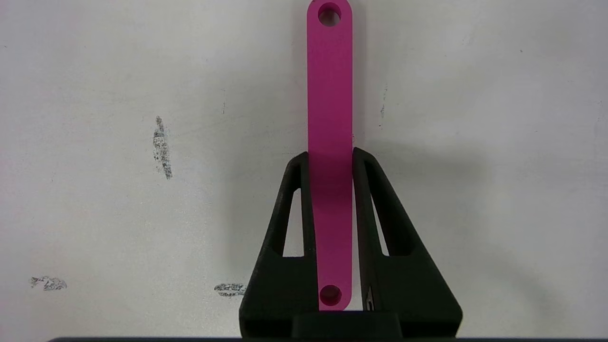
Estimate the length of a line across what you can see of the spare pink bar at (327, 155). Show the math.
Real size ≈ 1.7 cm
Edge pixels: (308, 155), (352, 155)
Size in the image = 352 - 308 = 44 px
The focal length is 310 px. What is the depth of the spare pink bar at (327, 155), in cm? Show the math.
Distance = focal length × real size / size in the image = 310 × 1.7 / 44 = 12.0 cm
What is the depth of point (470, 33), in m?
0.127
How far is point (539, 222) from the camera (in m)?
0.132
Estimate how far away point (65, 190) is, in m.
0.134
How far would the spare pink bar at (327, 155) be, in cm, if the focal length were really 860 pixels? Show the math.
Distance = focal length × real size / size in the image = 860 × 1.7 / 44 = 33.2 cm
